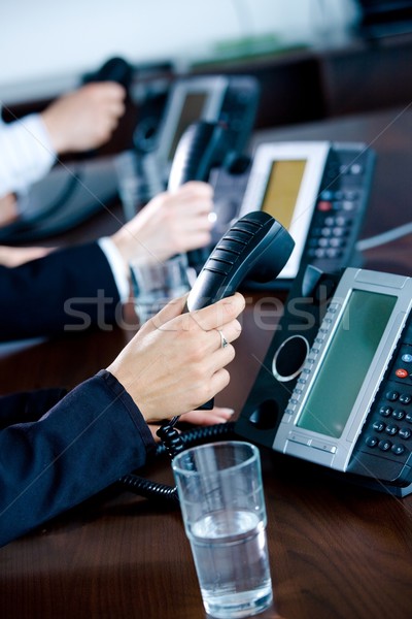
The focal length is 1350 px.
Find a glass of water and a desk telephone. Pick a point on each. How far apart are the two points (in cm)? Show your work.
Glass of water: at (158, 284), depth ≈ 160.2 cm
Desk telephone: at (303, 199), depth ≈ 161.9 cm
Gap in the image plane ≈ 20.1 cm
Depth gap = 161.9 − 160.2 = 1.7 cm
Total distance = √(gap in the image plane² + depth gap²) = √(20.1² + 1.7²) = 20.2 cm
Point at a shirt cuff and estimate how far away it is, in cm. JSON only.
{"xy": [115, 266], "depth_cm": 169.4}
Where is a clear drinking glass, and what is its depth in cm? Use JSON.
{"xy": [226, 525], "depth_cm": 107.7}
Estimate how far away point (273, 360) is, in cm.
127.2
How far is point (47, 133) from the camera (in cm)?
227.7
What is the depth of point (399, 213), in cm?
173.0
